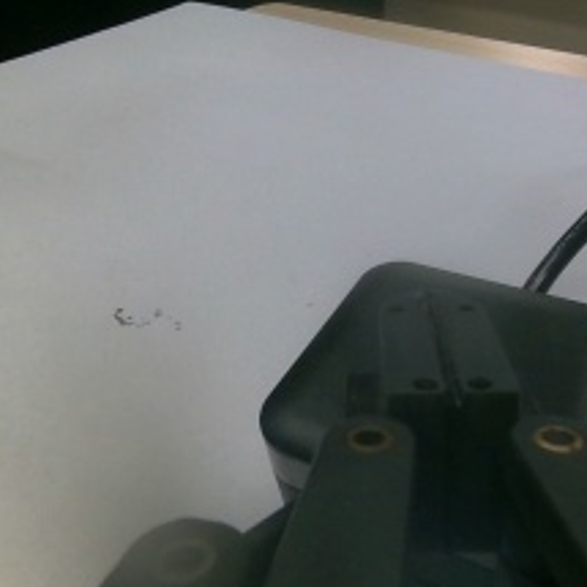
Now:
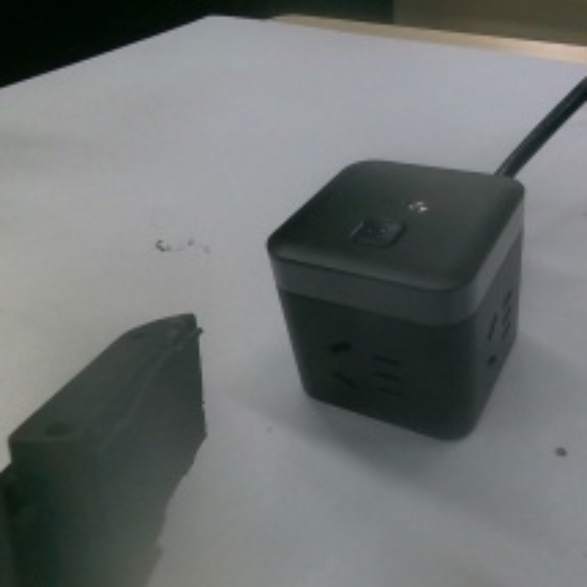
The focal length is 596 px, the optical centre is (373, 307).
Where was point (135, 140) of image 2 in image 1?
[95, 162]
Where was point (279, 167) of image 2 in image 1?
[268, 209]
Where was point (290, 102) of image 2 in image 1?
[279, 119]
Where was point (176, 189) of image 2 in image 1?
[142, 234]
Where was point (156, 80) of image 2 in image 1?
[124, 82]
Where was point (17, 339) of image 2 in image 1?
out of view
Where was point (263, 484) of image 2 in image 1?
out of view
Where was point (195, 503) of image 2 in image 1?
out of view
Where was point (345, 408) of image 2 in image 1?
out of view
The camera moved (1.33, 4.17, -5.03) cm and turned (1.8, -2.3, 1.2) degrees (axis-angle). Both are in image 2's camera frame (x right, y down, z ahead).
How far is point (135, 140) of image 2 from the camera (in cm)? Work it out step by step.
Same point in image 1: (95, 162)
Lens distortion: small
Without the rotation = (95, 162) rotated by (-1.8, 2.3, -1.2) degrees = (123, 189)
Disparity in y = 189 − 140 = 49 px
Pixels from centre = 189 − 307 = -118 px
Depth = (focal length × move down − pixels from centre × move ahead) / disparity = (596 × 4.17 − (-118) × (-5.03)) / 49 = (2485.32 − 593.54) / 49 = 1891.78 / 49 = 38.6 cm
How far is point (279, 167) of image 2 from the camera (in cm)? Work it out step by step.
Same point in image 1: (268, 209)
Lens distortion: small
Without the rotation = (268, 209) rotated by (-1.8, 2.3, -1.2) degrees = (291, 231)
Disparity in y = 231 − 167 = 64 px
Pixels from centre = 231 − 307 = -76 px
Depth = (focal length × move down − pixels from centre × move ahead) / disparity = (596 × 4.17 − (-76) × (-5.03)) / 64 = (2485.32 − 382.28) / 64 = 2103.04 / 64 = 32.9 cm
